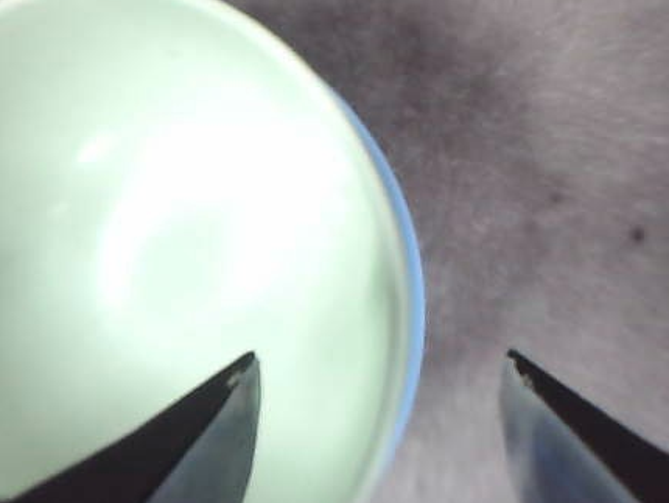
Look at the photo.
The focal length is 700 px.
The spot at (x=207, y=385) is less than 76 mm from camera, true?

no

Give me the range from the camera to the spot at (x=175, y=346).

Roughly 207 mm.

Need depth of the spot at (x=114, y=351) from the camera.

206 mm from the camera.

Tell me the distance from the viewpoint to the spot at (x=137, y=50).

It's roughly 168 mm from the lens.

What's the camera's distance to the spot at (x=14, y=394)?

Maybe 190 mm.

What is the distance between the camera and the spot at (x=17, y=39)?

It's roughly 160 mm from the lens.

